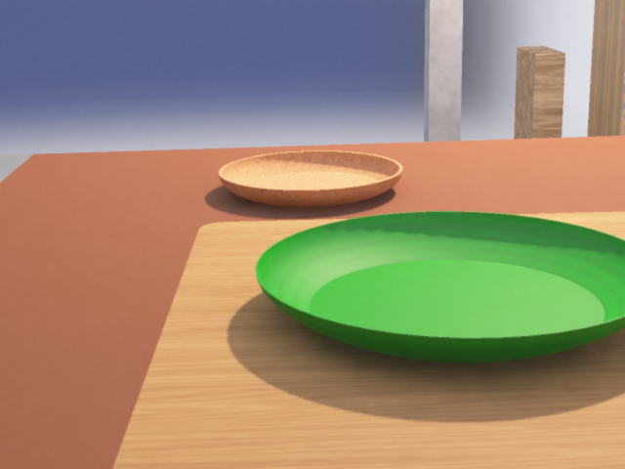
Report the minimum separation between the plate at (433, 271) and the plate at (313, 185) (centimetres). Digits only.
10.8
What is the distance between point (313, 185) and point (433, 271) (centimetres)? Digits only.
24.2
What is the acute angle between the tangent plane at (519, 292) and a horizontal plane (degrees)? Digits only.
0
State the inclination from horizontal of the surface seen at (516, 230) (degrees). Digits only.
47
